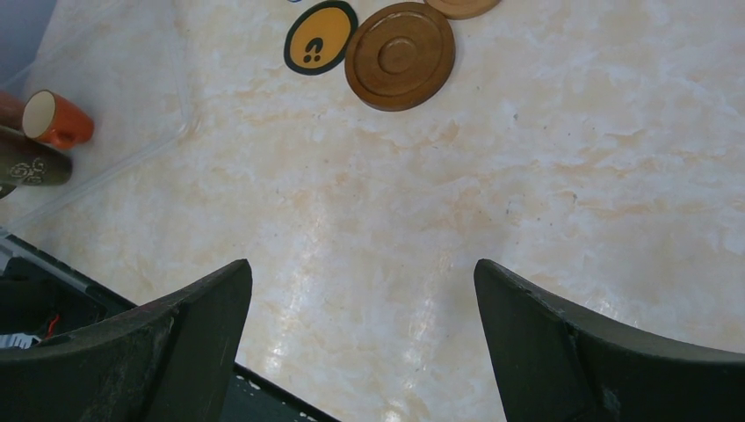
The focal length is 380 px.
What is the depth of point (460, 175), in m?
0.336
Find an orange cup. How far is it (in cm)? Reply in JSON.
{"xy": [58, 125], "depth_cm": 46.3}
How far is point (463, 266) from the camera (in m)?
0.322
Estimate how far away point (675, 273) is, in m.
0.271
